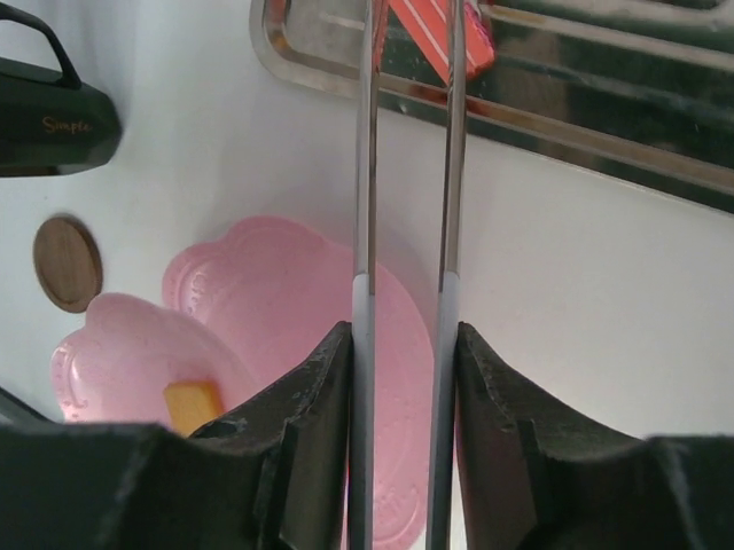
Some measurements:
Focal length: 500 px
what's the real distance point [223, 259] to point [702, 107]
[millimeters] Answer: 308 millimeters
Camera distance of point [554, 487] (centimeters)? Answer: 4.8 centimeters
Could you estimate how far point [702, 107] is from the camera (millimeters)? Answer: 224 millimeters
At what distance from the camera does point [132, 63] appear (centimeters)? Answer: 40.2 centimeters
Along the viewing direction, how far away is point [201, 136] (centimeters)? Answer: 38.2 centimeters
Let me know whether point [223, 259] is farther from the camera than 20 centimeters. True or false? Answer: True
